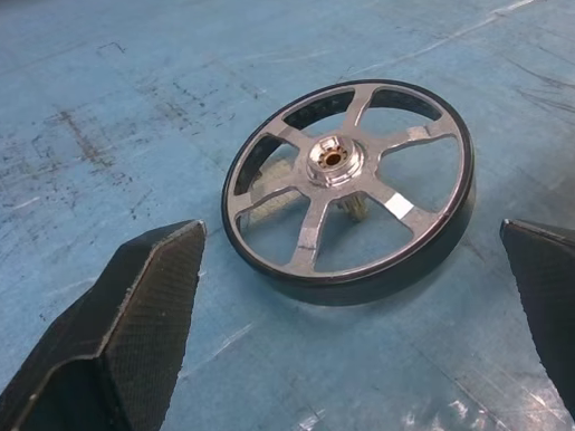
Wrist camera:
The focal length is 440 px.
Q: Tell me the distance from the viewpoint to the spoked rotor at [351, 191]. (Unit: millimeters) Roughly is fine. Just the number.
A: 132
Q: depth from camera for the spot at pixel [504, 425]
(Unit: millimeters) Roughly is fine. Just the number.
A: 111
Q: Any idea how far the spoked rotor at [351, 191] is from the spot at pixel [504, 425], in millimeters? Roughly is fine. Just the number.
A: 76
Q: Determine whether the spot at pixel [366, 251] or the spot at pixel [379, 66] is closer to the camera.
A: spot at pixel [366, 251]
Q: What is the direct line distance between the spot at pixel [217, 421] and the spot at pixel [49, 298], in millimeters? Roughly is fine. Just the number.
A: 76
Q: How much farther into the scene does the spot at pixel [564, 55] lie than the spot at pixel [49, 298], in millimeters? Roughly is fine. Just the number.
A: 72
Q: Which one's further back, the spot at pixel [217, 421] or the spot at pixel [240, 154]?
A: spot at pixel [240, 154]
